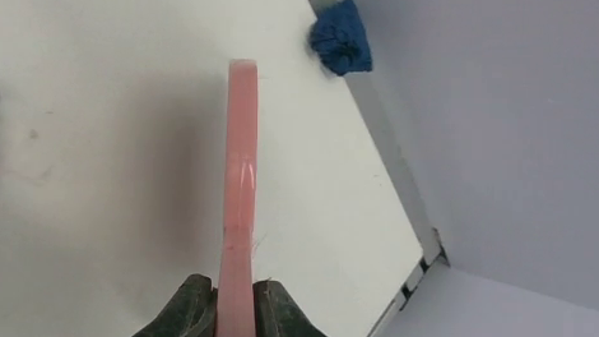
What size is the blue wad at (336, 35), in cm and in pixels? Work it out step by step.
True size ~ 4.0 cm
Edge pixels: (325, 6), (350, 71)
Size in the image = sqrt((350 - 325)**2 + (71 - 6)**2) = 70 px
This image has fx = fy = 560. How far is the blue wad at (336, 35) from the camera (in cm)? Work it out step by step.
Distance from the camera = focal length * true size / size in the image = 560 * 4.0 / 70 = 32.0 cm
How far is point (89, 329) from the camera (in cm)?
26.7
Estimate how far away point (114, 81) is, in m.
0.250
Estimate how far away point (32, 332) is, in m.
0.249
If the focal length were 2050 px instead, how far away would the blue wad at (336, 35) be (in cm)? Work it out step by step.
Distance from the camera = focal length * true size / size in the image = 2050 * 4.0 / 70 = 117.1 cm
